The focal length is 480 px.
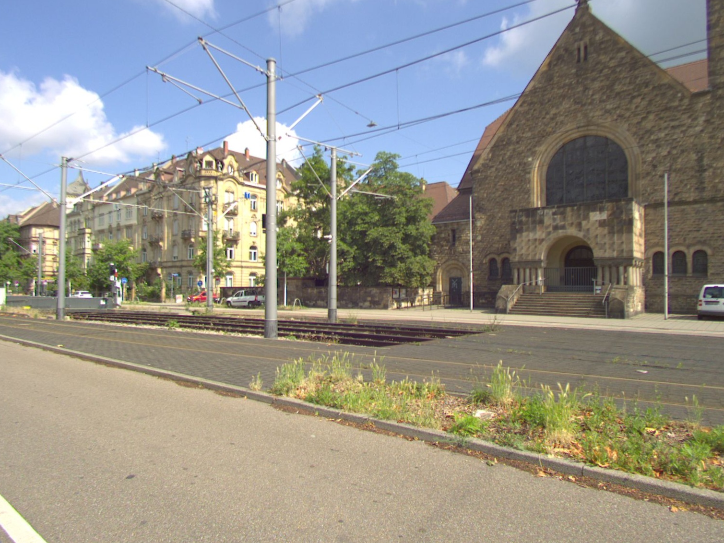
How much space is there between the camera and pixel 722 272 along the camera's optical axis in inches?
1146

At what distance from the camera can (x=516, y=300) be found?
31745mm

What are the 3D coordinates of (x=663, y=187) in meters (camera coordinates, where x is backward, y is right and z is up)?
(-31.09, 18.94, 5.11)

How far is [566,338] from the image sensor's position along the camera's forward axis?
13.2m

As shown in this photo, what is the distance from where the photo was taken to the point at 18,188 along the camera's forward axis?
68.0ft

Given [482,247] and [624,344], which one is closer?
[624,344]

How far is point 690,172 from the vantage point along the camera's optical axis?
1191 inches

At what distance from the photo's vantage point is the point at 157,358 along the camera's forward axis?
348 inches

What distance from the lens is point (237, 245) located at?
65.3 metres

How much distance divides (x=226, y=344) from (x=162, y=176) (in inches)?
2569

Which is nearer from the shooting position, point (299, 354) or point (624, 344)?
point (299, 354)

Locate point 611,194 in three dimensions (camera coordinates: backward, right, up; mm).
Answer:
(-33507, 16946, 5120)

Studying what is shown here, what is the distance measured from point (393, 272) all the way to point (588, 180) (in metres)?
15.0

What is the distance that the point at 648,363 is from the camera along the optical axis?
28.0ft

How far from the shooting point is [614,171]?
1317 inches

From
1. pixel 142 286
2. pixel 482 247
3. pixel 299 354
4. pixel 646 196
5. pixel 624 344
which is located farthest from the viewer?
pixel 142 286

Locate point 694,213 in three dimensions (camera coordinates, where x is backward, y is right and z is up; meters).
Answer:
(-30.05, 20.12, 3.44)

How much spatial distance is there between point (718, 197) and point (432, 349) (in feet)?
91.4

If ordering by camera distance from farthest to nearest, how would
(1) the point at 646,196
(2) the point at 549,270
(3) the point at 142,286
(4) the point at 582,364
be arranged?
(3) the point at 142,286 → (2) the point at 549,270 → (1) the point at 646,196 → (4) the point at 582,364

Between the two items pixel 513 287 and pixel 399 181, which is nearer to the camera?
pixel 513 287

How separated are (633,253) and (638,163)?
6887 millimetres

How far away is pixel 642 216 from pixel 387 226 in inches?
661

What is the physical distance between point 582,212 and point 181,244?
51.7 metres
